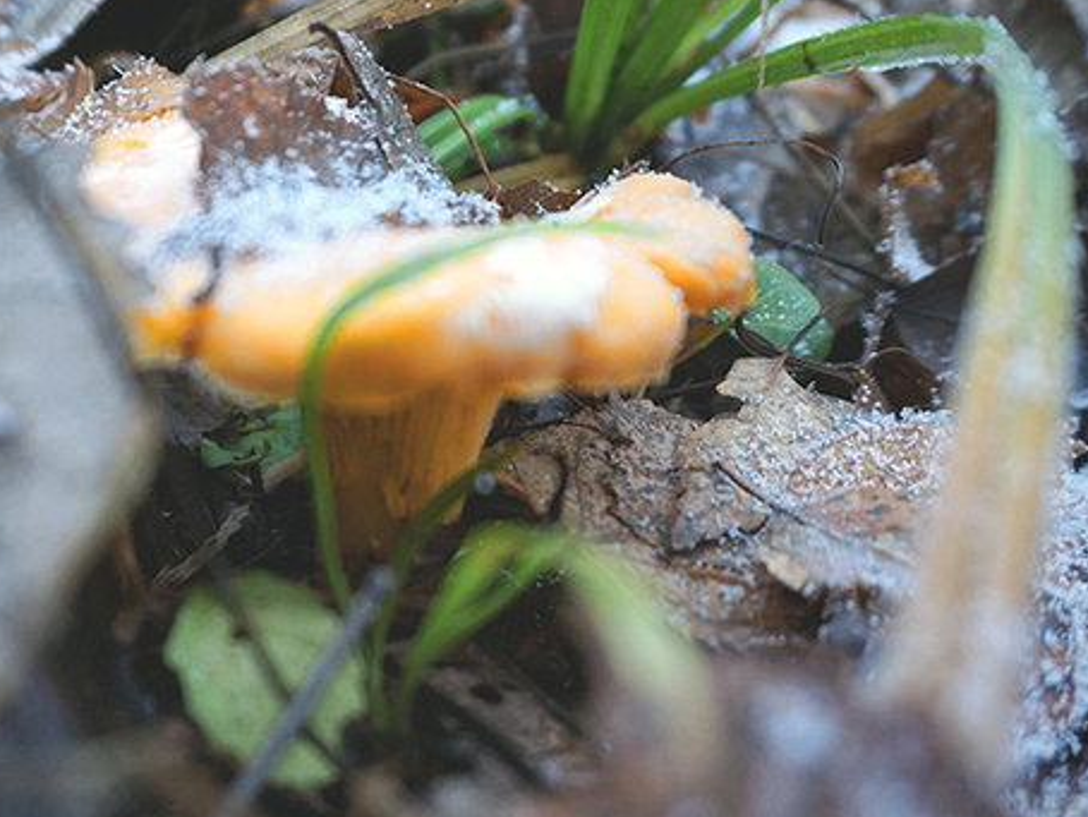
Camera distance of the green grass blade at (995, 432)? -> The z-distance from the camera to the green grass blade at (995, 432) is 7.4 centimetres.
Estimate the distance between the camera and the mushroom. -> The distance between the camera and the mushroom comes out to 8.0 centimetres.
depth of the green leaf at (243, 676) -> The camera is separated from the green leaf at (243, 676) by 9.2 centimetres.
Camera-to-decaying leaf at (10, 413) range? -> Measured from the camera, the decaying leaf at (10, 413) is 7.5 centimetres away.
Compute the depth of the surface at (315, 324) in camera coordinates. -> As far as I can tell, the surface at (315, 324) is 8.2 centimetres from the camera.
